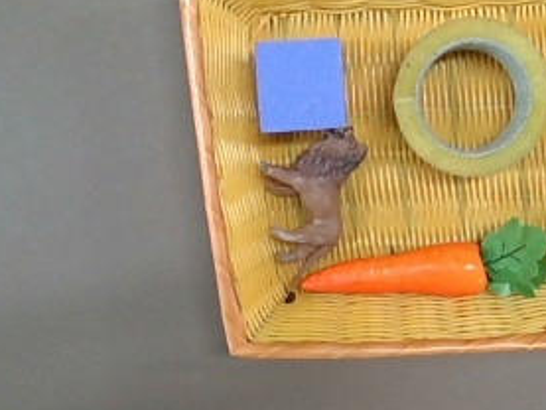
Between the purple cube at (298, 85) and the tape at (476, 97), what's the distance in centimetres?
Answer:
Roughly 14.5 centimetres in a straight line.
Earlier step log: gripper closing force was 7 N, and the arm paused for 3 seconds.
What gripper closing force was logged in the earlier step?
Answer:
7 N
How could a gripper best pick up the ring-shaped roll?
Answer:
Pinch its rim, one finger inside the hole.
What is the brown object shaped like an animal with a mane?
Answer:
It is a toy lion figurine.
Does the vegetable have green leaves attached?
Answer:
Yes, at its right end.
